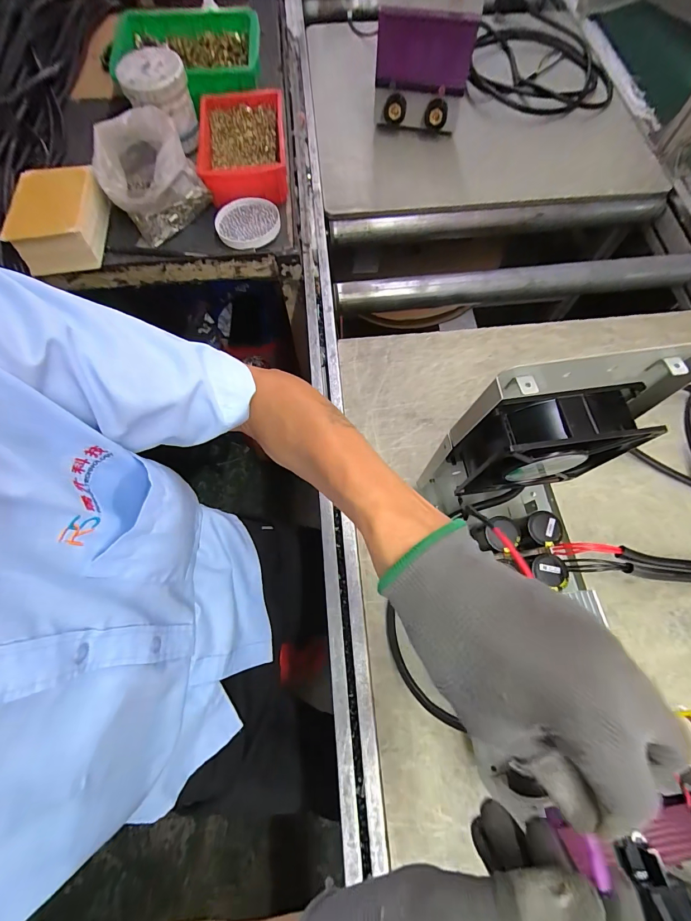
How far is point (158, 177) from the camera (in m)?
0.50
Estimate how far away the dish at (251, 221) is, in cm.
57.4
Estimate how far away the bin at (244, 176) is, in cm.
58.8
